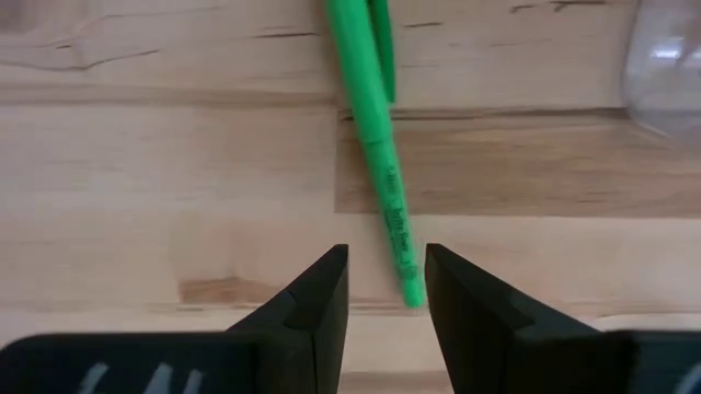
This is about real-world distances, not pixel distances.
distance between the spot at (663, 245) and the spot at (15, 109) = 10 in
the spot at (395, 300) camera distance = 6 in
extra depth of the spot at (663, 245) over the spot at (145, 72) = 2 in
